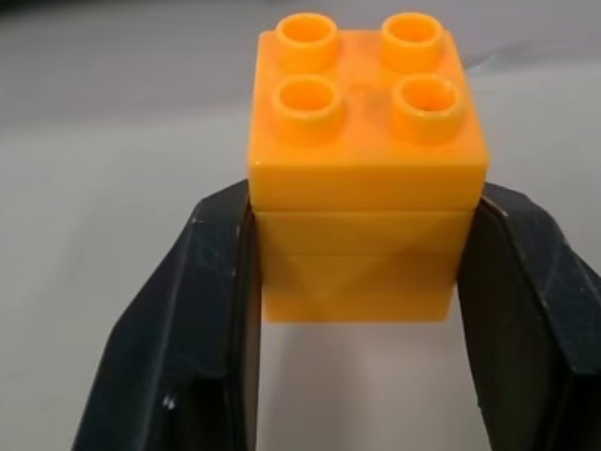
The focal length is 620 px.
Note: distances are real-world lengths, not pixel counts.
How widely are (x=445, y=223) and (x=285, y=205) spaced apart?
2.2cm

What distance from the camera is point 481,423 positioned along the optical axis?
9.5 centimetres

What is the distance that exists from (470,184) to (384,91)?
0.018 meters

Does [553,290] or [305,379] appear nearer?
[553,290]

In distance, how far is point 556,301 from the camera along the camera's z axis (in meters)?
0.067

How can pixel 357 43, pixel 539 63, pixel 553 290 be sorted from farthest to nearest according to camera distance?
pixel 539 63, pixel 357 43, pixel 553 290

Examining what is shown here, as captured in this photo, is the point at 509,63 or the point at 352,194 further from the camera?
the point at 509,63

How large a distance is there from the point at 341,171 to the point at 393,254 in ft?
0.061

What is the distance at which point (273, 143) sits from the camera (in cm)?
8.1

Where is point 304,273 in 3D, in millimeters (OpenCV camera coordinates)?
(1, 7, 97)

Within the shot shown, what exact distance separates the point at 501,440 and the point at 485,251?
0.92 inches

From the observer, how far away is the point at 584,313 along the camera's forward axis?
2.59 inches

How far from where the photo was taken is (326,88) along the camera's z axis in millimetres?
82

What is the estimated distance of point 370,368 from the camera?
10.5 cm

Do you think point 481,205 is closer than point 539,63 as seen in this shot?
Yes

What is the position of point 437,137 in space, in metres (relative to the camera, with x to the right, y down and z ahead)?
(0.017, -0.011, 0.078)

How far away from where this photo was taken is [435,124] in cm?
7.7

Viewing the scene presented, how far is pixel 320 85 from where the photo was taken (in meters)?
0.082

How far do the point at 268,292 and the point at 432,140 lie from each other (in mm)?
39

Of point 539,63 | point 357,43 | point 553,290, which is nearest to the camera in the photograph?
point 553,290

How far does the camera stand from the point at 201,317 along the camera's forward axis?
0.066m

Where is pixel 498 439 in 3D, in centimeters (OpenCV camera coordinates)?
(2.4, 2.6, 7.9)

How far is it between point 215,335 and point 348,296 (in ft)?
0.133
